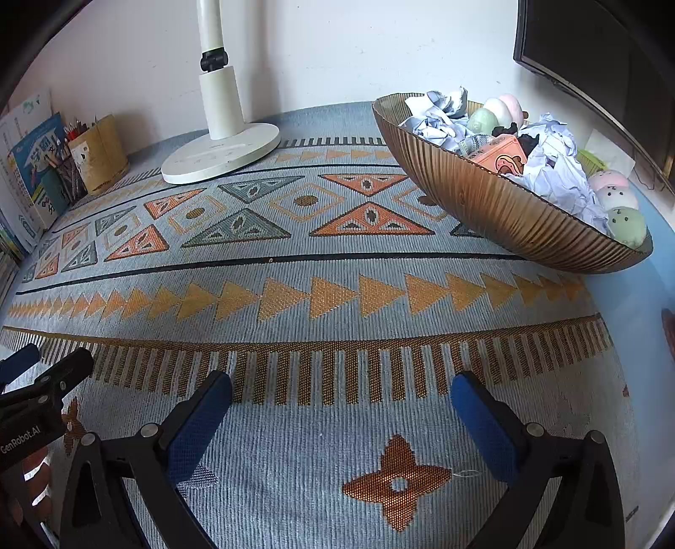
The distance from the surface at <162, 101> to the surface at <499, 166> is 46.5 cm.
Going straight from the surface at <522, 435> to the surface at <200, 481> covers 12.4 cm.
The actual distance between the surface at <530, 115> and the surface at <314, 369> is close to 54.6 cm.
For the surface at <530, 115> versus the surface at <522, 435>, the deeper object is the surface at <530, 115>.
The surface at <393, 355> appears at a camera distance of 11.6 cm.
When the surface at <162, 101> and the surface at <314, 369> are compared by distance to the camera, the closer is the surface at <314, 369>.
From the camera's viewpoint, the closer of the surface at <499, 166> and the surface at <200, 481> is the surface at <200, 481>.
